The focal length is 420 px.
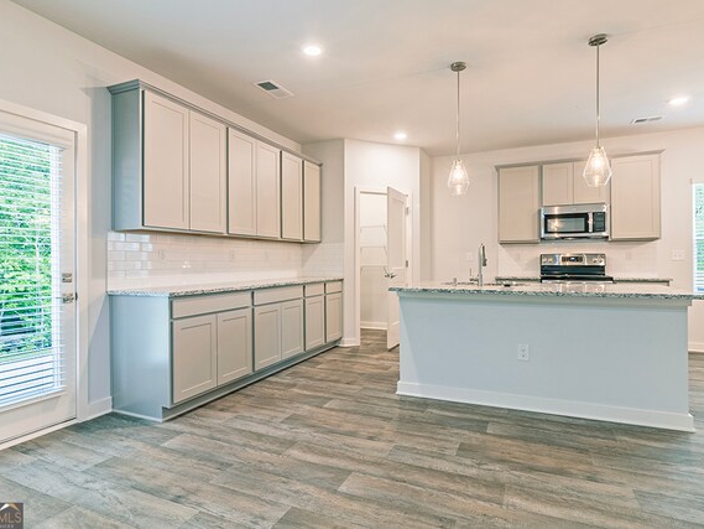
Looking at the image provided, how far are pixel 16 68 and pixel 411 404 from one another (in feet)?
11.7

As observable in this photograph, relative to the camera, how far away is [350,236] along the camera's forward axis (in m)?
5.60

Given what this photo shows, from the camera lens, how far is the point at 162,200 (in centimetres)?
321

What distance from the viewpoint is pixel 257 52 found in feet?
10.7

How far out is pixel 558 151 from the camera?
19.3 feet

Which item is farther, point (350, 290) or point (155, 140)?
point (350, 290)

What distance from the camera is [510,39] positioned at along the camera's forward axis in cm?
312

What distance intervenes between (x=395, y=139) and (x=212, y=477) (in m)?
4.62

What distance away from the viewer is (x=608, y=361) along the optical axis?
3.06 m

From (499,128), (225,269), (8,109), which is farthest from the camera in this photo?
(499,128)

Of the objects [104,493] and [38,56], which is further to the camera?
[38,56]

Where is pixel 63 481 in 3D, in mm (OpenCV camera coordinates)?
(-1502, 1127, 2139)

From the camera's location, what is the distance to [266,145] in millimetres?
4557

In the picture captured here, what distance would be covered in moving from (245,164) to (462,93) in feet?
7.40

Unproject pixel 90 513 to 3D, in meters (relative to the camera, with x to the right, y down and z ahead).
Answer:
(-1.19, 1.13, 1.87)

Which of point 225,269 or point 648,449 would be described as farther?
point 225,269

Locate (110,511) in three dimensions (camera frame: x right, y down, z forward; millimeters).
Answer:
(-1109, 1131, 1892)

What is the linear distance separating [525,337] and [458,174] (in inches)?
56.6

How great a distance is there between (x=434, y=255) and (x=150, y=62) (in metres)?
4.64

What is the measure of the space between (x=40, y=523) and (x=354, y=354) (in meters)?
3.57

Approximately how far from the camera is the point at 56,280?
109 inches

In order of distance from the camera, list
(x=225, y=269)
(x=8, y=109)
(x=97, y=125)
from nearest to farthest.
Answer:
(x=8, y=109), (x=97, y=125), (x=225, y=269)

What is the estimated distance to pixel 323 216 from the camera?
5714 mm
